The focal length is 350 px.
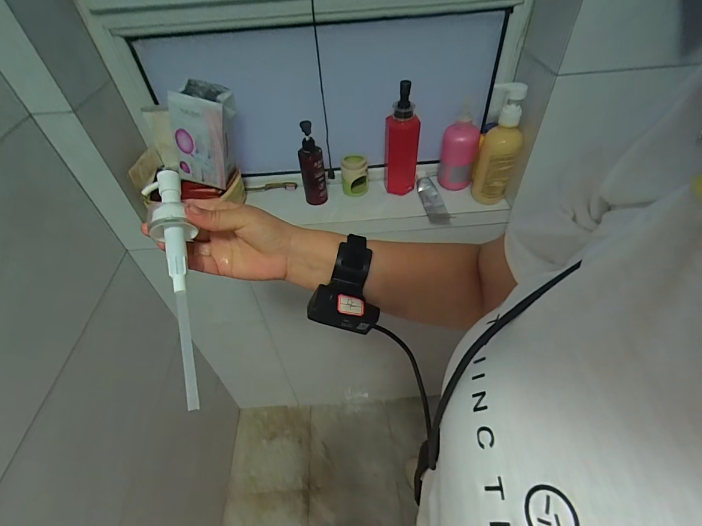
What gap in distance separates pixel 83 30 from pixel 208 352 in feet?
2.671

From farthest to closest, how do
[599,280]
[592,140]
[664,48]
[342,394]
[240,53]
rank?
[342,394]
[240,53]
[592,140]
[664,48]
[599,280]

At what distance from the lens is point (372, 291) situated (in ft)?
1.228

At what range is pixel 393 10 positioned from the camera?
0.595 metres

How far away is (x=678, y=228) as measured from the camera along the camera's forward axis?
0.150 m

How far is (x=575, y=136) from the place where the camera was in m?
0.623

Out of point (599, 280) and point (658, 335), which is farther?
point (599, 280)

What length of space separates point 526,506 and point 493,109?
2.288ft

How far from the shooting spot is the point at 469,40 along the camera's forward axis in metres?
0.680

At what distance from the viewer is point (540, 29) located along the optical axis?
59.7 cm

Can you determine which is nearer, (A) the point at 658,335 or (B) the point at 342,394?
(A) the point at 658,335

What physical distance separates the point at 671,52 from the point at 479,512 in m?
0.699

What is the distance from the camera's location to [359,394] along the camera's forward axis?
1381 millimetres

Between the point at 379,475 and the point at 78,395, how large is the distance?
954 mm

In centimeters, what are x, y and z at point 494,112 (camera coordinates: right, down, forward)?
(28.4, -29.8, 70.2)

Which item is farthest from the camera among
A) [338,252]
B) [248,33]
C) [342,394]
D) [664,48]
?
[342,394]

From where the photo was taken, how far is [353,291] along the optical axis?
37.1cm

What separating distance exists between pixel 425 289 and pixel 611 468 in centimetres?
23.8

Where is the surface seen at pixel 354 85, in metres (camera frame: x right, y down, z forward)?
(0.009, -0.416, 0.829)

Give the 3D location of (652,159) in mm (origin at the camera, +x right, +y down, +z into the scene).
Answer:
(149, -51, 175)

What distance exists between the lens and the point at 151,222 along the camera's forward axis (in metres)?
0.327

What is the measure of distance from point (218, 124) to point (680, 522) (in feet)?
2.351

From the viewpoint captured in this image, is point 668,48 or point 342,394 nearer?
point 668,48
